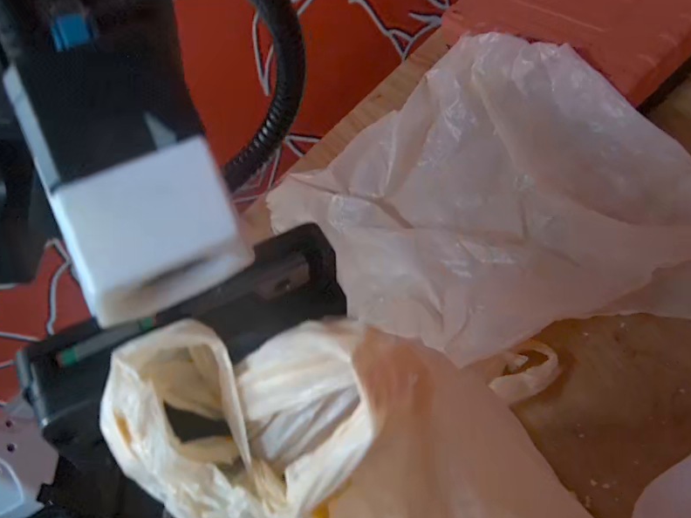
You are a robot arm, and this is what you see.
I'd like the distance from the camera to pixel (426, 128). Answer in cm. approximately 59.7 cm
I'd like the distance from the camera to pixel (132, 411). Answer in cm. approximately 13.9 cm
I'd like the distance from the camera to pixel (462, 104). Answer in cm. approximately 58.2 cm
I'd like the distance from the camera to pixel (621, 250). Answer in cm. approximately 47.0 cm
